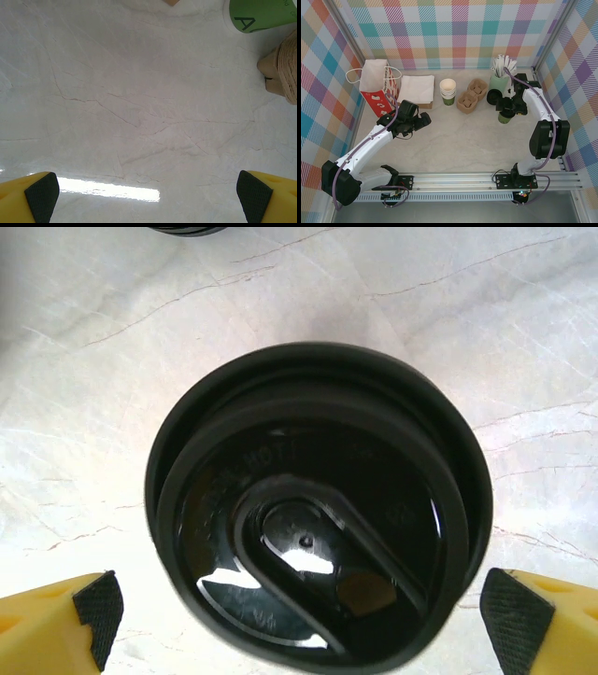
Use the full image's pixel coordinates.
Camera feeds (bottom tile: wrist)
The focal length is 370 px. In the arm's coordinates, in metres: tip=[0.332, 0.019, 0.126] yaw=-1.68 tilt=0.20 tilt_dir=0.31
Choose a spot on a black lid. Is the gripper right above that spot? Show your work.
Black lid: pixel (318, 517)
Going straight down, the gripper lands at: (300, 590)
Gap right in the picture ≈ 0.005 m
Gap up in the picture ≈ 0.023 m
Picture right, in the arm's axes = (cos(yaw), sin(yaw)) = (cos(-1.68), sin(-1.68)) = (-0.109, -0.994)
Picture up, in the arm's axes = (-sin(yaw), cos(yaw)) = (0.994, -0.109)
Move = gap right × picture right + gap up × picture up = 0.005 × (-0.109, -0.994) + 0.023 × (0.994, -0.109) = (0.022, -0.007) m
Target = tip + move = (0.332, 0.019) + (0.022, -0.007) = (0.354, 0.012) m
Length of the move = √(0.022² + (-0.007)²) = 0.023 m
Lined up (within 0.02 m)? 0.023 ≥ 0.02, so no
